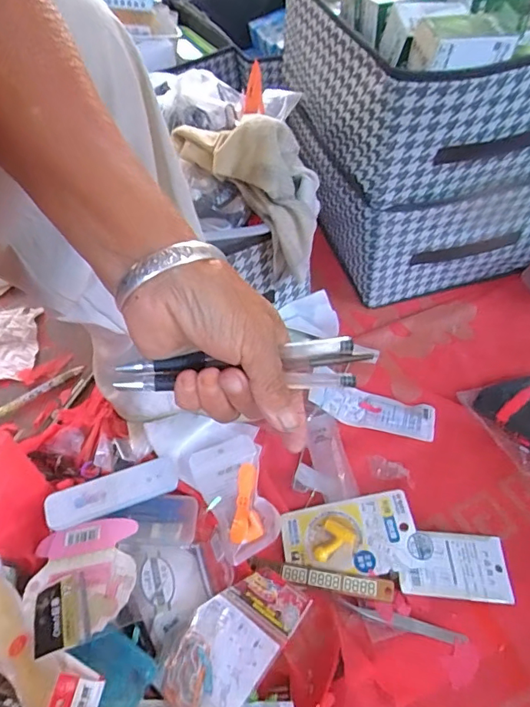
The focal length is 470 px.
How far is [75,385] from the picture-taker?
66.2 centimetres

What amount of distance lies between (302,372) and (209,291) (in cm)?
7.5

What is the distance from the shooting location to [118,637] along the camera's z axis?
43.3cm

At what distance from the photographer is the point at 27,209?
1.095 feet

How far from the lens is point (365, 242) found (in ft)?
2.116

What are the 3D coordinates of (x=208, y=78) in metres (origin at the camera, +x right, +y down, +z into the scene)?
(-0.079, -0.383, 0.650)

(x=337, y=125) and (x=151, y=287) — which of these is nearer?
(x=151, y=287)

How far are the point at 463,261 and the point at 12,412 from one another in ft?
2.214

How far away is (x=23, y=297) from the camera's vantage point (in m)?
0.805

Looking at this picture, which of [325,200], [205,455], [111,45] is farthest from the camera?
[325,200]

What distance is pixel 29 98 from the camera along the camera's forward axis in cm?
21.2

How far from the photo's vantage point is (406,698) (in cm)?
41.7

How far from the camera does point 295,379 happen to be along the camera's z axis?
266 mm

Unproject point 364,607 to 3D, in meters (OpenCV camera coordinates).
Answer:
(0.098, 0.251, 0.461)

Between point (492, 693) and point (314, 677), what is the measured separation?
15.9 cm

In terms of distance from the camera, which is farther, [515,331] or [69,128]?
[515,331]

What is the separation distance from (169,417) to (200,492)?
11.5 cm

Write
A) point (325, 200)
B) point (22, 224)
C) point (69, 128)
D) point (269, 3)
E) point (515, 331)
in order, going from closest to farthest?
point (69, 128), point (22, 224), point (515, 331), point (325, 200), point (269, 3)

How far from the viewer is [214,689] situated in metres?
0.401

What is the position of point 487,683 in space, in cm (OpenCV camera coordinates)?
(20.2, 30.0, 42.5)

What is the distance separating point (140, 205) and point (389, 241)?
0.464 meters

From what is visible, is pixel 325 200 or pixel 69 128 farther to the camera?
pixel 325 200

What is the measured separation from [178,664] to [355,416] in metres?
0.333
